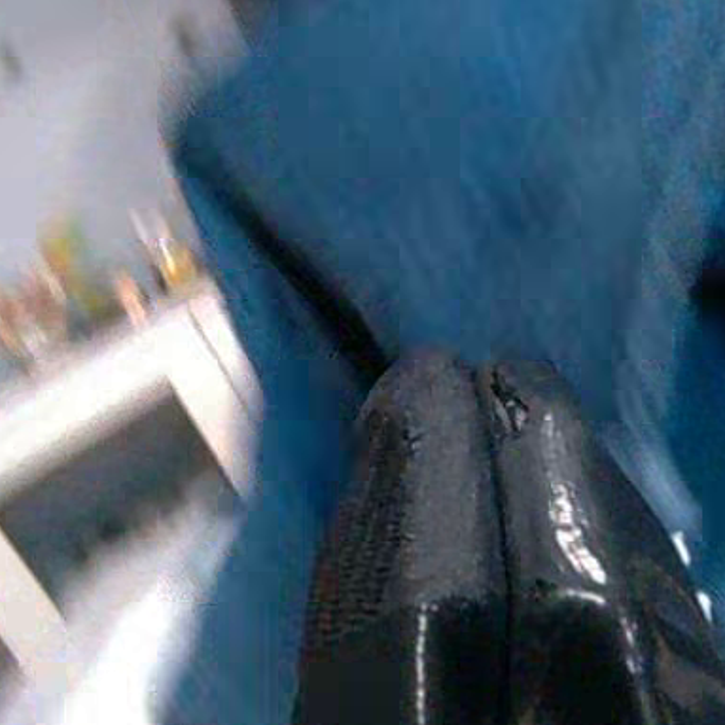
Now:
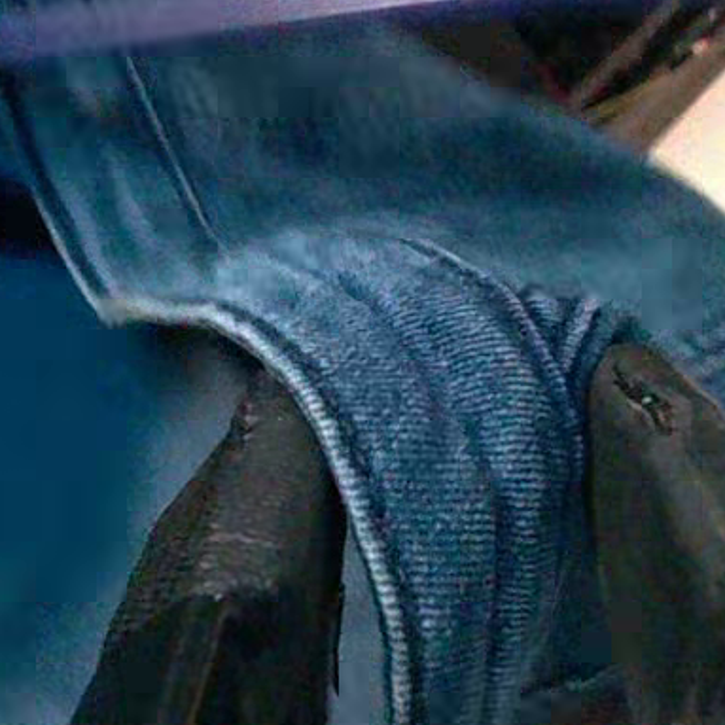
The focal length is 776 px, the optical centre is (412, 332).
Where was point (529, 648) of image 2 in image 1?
on the gripper
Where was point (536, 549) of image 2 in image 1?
moved
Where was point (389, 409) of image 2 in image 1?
moved
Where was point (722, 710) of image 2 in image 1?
on the gripper
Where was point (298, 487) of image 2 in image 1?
on the gripper
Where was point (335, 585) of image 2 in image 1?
on the gripper
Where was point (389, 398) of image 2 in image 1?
moved
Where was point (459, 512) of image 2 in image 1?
moved
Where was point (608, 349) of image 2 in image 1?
on the gripper
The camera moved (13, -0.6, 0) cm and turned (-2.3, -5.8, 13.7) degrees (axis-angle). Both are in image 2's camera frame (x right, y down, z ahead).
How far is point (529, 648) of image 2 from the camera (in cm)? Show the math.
Match in image 1: it moves with the camera, so can't triangulate
Depth ≈ 8.7 cm
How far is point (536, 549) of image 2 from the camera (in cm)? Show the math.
Match in image 1: it moved, so can't triangulate
Depth ≈ 8.5 cm
